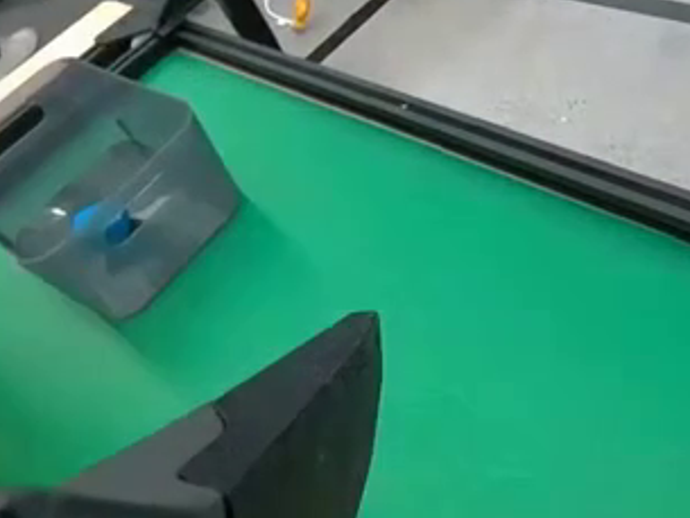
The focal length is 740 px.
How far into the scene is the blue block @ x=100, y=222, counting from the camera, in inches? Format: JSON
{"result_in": 18.0}
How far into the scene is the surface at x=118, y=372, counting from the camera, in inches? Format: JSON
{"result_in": 19.1}
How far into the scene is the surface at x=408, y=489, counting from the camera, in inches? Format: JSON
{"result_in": 14.2}
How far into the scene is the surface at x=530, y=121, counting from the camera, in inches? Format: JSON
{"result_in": 61.9}
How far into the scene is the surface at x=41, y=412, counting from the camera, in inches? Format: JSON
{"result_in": 19.3}
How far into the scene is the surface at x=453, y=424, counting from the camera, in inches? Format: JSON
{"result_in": 14.6}
